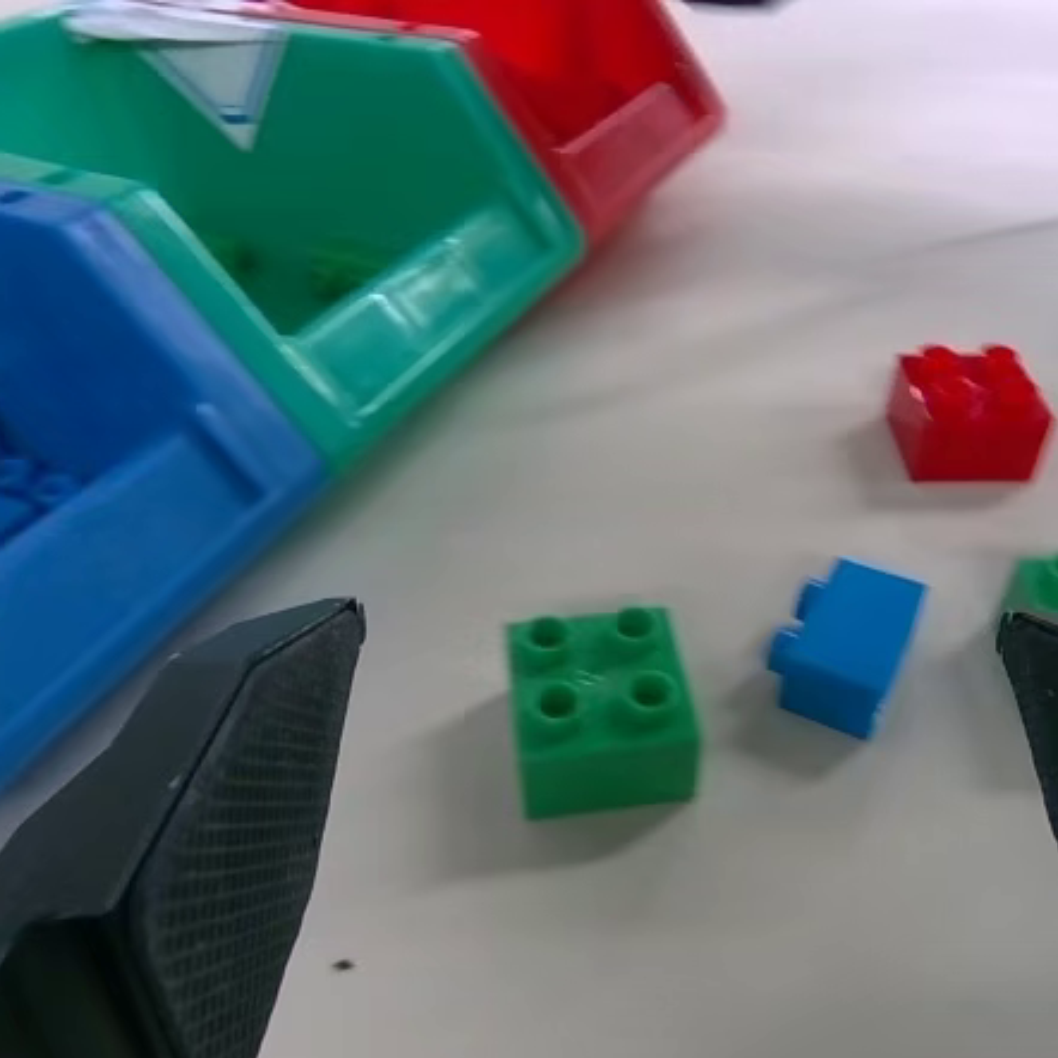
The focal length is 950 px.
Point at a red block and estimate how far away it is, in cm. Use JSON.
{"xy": [970, 420], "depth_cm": 23.0}
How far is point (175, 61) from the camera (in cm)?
28.6
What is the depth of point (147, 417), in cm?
19.7
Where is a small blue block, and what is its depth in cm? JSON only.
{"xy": [838, 659], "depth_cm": 18.0}
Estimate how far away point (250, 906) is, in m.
0.071
